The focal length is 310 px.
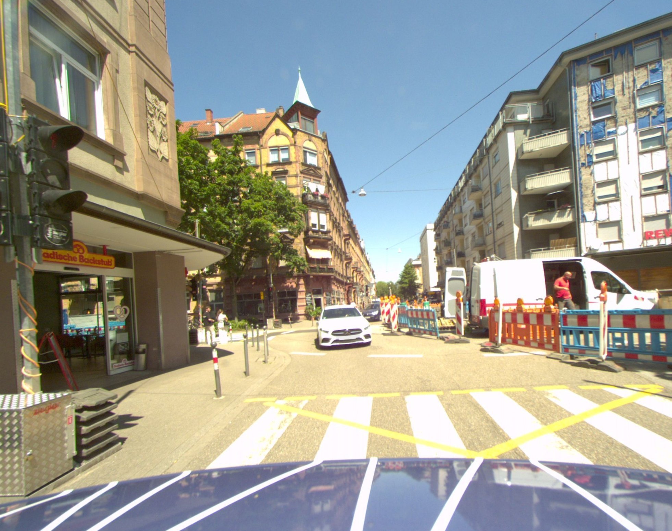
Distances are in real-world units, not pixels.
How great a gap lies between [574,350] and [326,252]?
83.4 ft

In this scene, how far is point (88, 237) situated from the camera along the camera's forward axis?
6.01 meters

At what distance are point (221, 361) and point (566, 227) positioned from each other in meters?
24.8

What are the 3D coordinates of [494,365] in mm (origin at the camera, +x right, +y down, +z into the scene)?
(3620, 2261, 6481)

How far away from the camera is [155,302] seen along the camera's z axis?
8.06m

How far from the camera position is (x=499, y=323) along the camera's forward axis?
7878 mm

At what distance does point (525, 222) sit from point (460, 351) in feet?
61.8

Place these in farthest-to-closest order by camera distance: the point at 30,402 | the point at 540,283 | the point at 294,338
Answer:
the point at 294,338, the point at 540,283, the point at 30,402

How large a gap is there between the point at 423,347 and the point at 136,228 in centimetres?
786

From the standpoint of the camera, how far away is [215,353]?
12.2 metres

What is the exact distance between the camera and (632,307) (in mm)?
8361

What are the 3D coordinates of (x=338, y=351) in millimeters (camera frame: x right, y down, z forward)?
(144, 2892, 10239)

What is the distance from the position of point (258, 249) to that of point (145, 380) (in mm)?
20359

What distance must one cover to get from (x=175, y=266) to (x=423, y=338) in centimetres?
838

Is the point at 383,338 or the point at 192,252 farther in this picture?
the point at 383,338

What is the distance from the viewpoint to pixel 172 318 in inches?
336

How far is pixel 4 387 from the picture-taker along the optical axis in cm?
534

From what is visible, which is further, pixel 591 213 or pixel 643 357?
pixel 591 213

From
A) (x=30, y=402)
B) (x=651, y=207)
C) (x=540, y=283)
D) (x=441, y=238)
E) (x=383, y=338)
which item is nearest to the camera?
(x=30, y=402)

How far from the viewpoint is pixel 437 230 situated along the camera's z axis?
58.9m

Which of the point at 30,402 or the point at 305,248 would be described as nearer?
the point at 30,402

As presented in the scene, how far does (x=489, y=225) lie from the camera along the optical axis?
29.5 metres

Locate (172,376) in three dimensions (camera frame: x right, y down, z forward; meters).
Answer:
(-3.93, 2.74, 7.93)
